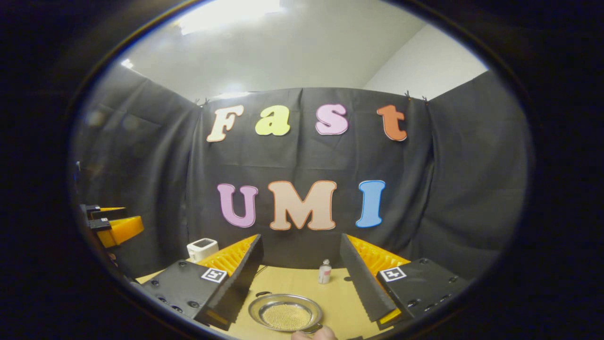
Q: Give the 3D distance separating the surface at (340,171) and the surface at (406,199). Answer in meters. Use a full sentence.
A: The 3D distance between the surface at (340,171) and the surface at (406,199) comes to 0.491 metres.
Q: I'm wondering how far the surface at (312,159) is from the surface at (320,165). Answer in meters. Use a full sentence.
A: The Euclidean distance from the surface at (320,165) to the surface at (312,159) measures 0.055 metres.
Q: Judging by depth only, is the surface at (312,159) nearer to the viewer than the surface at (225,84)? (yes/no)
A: Yes.
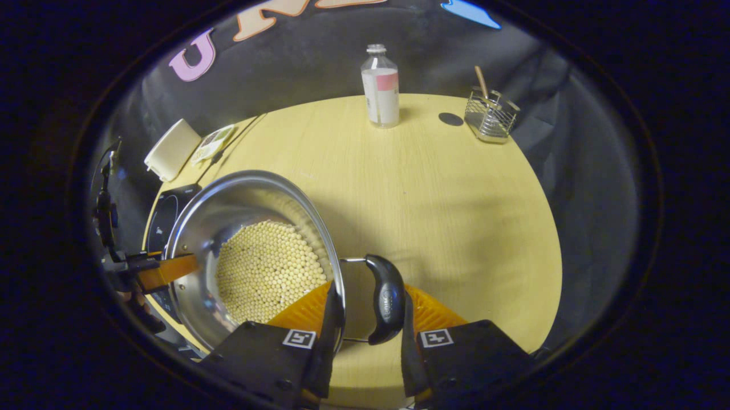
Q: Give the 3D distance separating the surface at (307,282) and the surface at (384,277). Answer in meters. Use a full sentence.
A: The 3D distance between the surface at (307,282) and the surface at (384,277) comes to 0.107 metres.
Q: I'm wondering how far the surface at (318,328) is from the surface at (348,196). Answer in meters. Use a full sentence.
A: The Euclidean distance from the surface at (348,196) to the surface at (318,328) measures 0.208 metres.
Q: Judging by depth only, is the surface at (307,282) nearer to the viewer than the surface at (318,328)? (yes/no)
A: No.
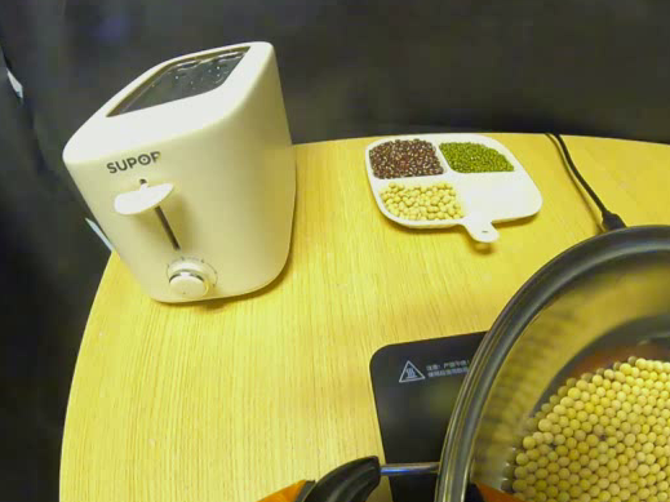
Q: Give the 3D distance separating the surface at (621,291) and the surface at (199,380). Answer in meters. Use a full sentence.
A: The 3D distance between the surface at (621,291) and the surface at (199,380) comes to 0.251 metres.
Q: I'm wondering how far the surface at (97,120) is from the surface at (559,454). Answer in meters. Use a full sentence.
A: The Euclidean distance from the surface at (559,454) to the surface at (97,120) measures 0.344 metres.
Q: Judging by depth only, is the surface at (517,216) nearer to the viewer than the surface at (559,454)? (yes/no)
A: No.
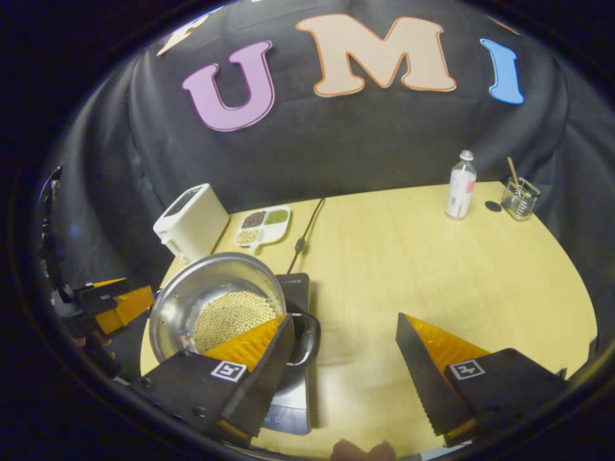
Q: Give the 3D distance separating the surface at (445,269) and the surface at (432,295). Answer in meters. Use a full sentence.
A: The 3D distance between the surface at (445,269) and the surface at (432,295) comes to 0.073 metres.
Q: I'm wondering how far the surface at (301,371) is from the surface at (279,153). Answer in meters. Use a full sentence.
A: The Euclidean distance from the surface at (279,153) to the surface at (301,371) measures 0.538 metres.
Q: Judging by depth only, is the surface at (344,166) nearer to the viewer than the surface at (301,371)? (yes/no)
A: No.
